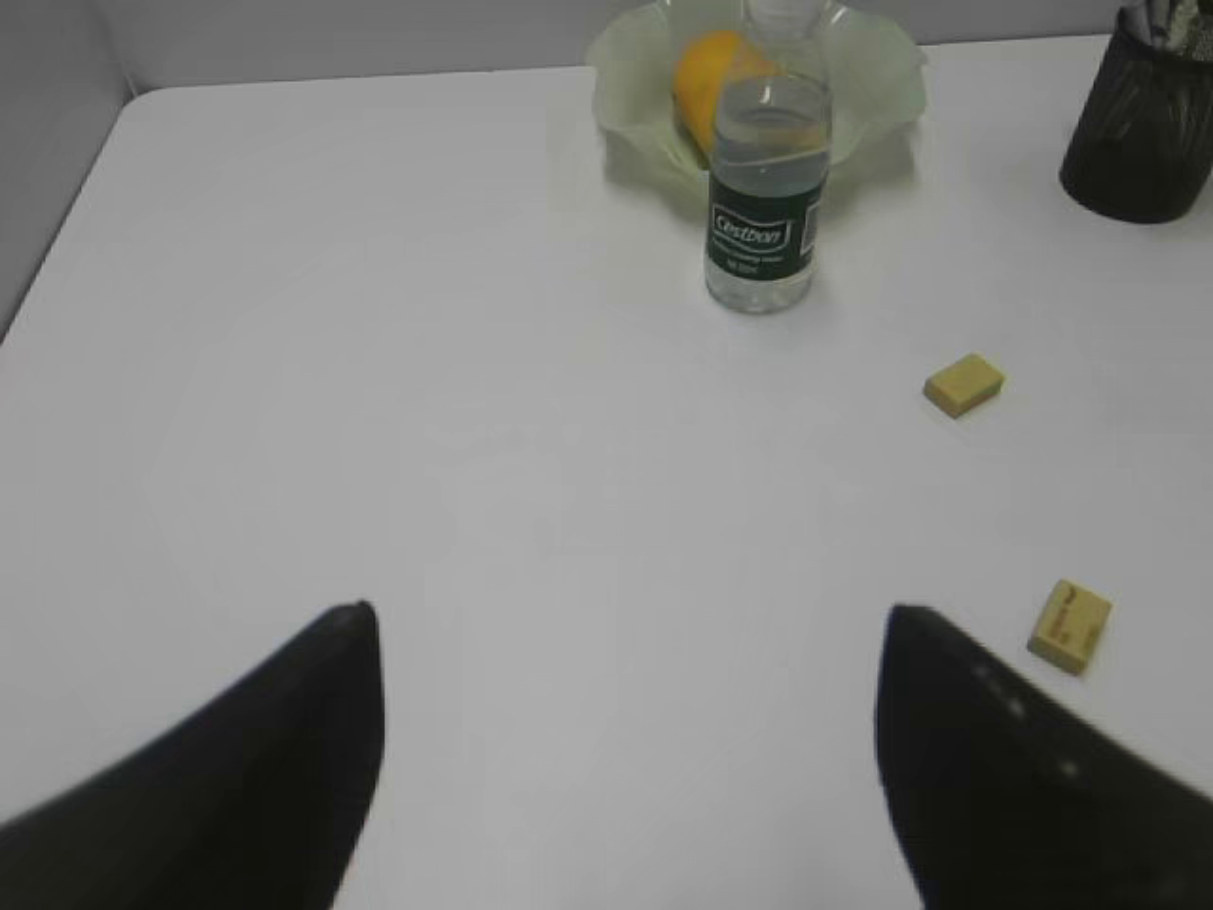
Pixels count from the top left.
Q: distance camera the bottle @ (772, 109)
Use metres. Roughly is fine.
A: It's 0.43 m away.
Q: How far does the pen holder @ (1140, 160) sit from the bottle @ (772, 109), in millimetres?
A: It's about 248 mm.
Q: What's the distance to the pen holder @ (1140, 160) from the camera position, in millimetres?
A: The depth is 530 mm.
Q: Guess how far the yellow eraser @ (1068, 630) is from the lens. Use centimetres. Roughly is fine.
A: 36 cm.
